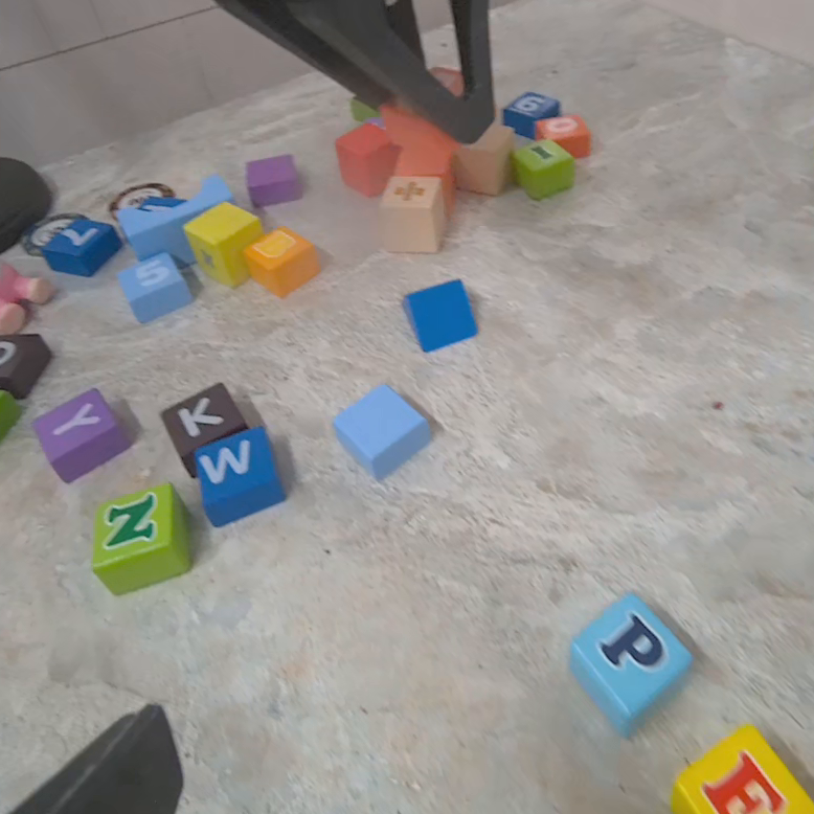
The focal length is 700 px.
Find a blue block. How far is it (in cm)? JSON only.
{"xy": [631, 660], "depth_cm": 22.5}
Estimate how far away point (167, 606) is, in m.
0.27
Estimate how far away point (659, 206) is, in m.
0.43
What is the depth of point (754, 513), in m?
0.28
